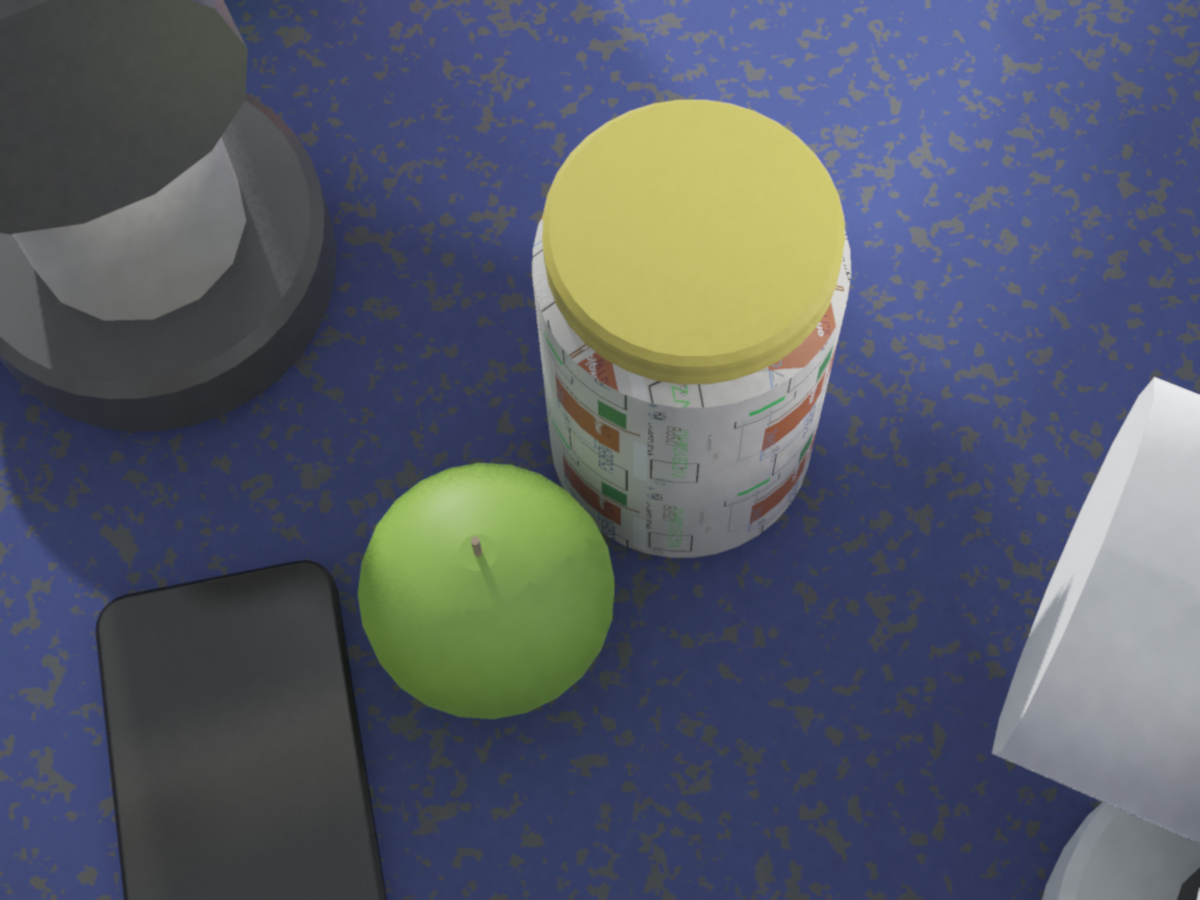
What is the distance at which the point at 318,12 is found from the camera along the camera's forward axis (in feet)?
2.247

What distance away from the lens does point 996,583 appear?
0.599m

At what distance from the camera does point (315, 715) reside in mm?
578

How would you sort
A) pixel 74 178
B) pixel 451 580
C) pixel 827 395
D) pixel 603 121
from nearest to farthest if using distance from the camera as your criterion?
pixel 74 178
pixel 451 580
pixel 827 395
pixel 603 121

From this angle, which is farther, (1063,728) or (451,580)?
(451,580)

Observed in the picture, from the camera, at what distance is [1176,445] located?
460 millimetres

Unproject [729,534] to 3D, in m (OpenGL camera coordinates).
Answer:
(0.040, -0.026, -0.584)

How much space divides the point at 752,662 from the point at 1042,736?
137mm

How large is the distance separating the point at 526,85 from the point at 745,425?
21.9 cm

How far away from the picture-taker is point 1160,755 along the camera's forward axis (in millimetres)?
455

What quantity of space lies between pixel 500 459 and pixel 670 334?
0.517 ft

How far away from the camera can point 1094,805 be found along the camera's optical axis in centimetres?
57.2

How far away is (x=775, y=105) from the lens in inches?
26.25

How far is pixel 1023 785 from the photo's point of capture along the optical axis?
1.884 ft

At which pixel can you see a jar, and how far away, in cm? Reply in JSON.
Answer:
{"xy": [688, 322], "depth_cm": 47.3}

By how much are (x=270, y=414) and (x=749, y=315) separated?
0.697ft

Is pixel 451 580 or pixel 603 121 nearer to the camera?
pixel 451 580

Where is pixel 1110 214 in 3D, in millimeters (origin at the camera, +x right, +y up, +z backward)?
(176, 81, -648)
